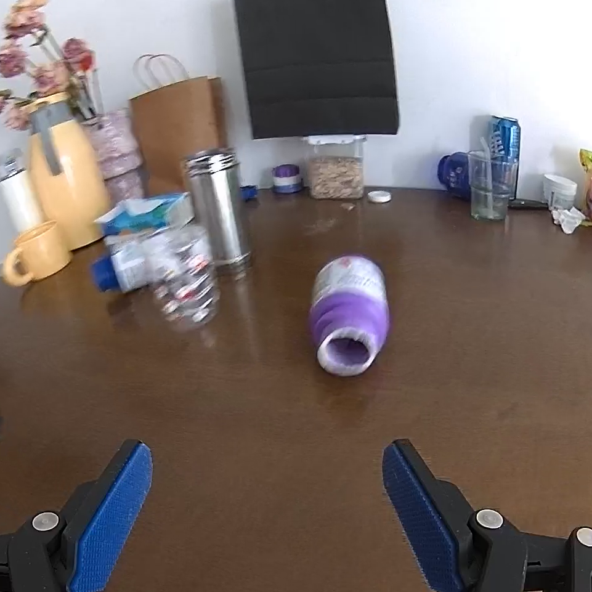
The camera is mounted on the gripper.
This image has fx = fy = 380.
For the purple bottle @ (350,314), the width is 6 centimeters.
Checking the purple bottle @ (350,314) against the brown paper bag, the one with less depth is the purple bottle.
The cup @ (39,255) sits 55 centimeters from the camera.
